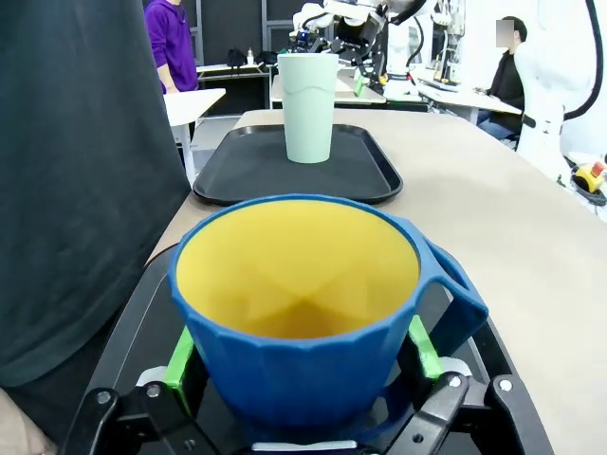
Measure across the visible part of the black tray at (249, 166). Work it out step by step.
Physical span ~ 26.6 cm
Edges: (205, 165), (389, 163)
Span in pixels = sqrt((389 - 205)**2 + (165 - 163)**2) = 184 px
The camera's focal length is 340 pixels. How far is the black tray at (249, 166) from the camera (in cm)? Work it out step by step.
Depth = focal length * physical span / span in pixels = 340 * 26.6 / 184 = 49.2 cm
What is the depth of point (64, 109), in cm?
21.1
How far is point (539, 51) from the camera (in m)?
0.62
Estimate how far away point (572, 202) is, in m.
0.42
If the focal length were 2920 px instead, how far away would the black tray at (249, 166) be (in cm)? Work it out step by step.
Depth = focal length * physical span / span in pixels = 2920 * 26.6 / 184 = 422.1 cm
